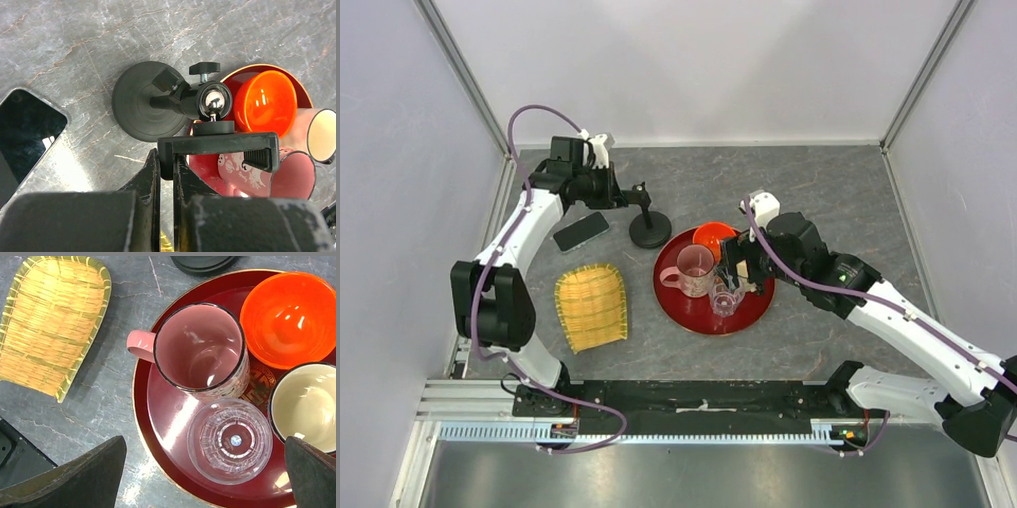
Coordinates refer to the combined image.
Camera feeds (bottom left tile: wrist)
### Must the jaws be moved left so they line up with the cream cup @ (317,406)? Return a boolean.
false

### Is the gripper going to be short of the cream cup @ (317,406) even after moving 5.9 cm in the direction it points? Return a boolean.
true

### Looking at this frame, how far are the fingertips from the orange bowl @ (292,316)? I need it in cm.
roughly 24.2 cm

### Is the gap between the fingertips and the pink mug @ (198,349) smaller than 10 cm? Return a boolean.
false

